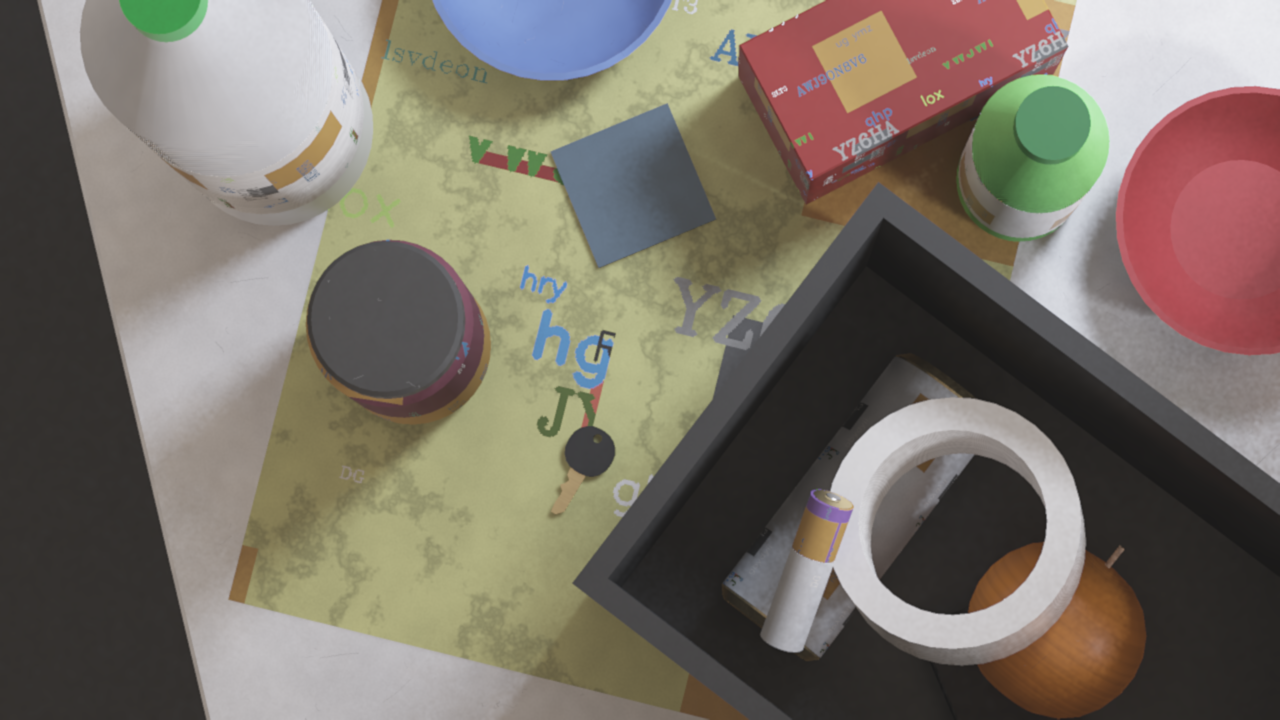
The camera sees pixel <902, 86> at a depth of 1.44m.
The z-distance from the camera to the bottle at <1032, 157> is 1.36m.
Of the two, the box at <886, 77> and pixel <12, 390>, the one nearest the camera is the box at <886, 77>.
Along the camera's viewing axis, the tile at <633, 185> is 1.51m out.
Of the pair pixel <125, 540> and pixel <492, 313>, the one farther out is pixel <125, 540>.
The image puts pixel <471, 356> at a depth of 1.42m.
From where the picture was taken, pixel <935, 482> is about 1.45m away.
